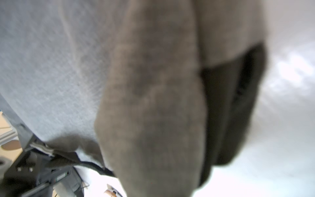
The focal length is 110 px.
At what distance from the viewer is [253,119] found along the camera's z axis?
0.221 feet

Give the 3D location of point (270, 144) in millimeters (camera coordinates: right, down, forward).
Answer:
(70, 27, 68)

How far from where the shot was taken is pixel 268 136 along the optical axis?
67 mm

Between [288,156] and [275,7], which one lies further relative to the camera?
[288,156]

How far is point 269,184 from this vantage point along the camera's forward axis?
0.08 meters

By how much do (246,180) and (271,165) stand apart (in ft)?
0.08

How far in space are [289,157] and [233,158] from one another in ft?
0.10

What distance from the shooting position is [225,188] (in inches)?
3.91

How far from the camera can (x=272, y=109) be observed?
0.06 m

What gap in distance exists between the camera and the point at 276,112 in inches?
2.38

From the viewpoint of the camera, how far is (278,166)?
0.07m

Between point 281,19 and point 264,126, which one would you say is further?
point 264,126

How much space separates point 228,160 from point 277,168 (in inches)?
1.06

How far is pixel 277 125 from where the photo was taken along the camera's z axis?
0.206ft

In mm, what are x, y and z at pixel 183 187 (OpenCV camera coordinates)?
(15, 48, 63)

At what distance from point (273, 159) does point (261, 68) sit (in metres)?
0.06

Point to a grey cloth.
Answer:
[153, 102]
